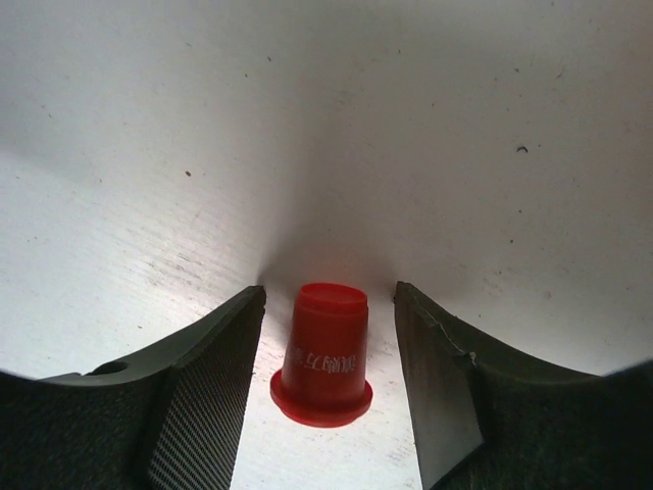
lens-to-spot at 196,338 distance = 3.7 in.
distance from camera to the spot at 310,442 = 6.8 in.
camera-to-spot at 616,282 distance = 5.8 in.
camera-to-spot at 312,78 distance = 4.9 in.
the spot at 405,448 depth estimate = 6.9 in.
